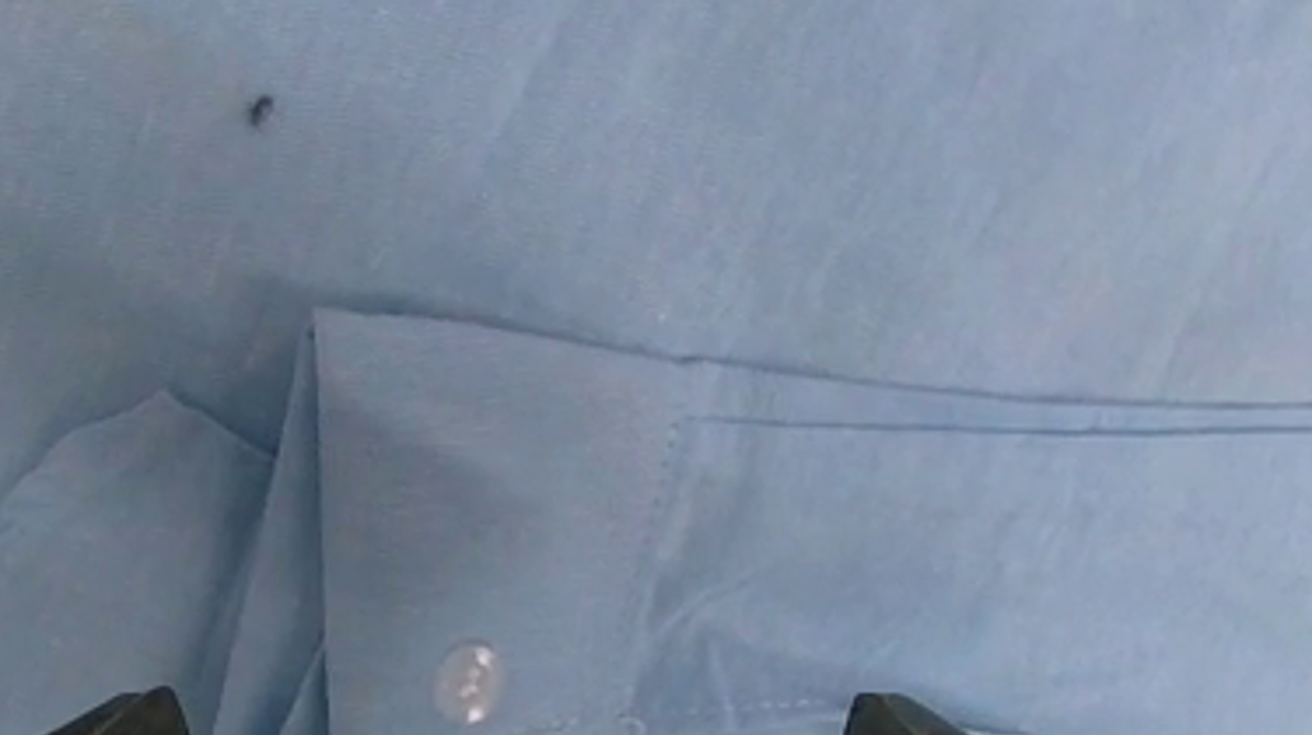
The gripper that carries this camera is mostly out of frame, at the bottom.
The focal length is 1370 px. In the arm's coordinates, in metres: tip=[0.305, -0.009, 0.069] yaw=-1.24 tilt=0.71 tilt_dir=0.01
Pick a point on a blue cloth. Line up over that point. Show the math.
Blue cloth: at (621, 239)
Going straight down, the gripper lands at: (434, 610)
Error right in the image ≈ 0.029 m
Error up in the image ≈ 0.053 m
Image right, in the arm's axes = (cos(yaw), sin(yaw)) = (cos(-1.24), sin(-1.24)) = (0.325, -0.946)
Image up, in the arm's axes = (-sin(yaw), cos(yaw)) = (0.946, 0.325)
Move = error right × image right + error up × image up = 0.029 × (0.325, -0.946) + 0.053 × (0.946, 0.325) = (0.060, -0.010) m
New position = tip + move = (0.305, -0.009) + (0.060, -0.010) = (0.365, -0.019) m
Length of the move = √(0.060² + (-0.010)²) = 0.061 m
Lined up before moving (within 0.02 m)? 0.061 ≥ 0.02, so no
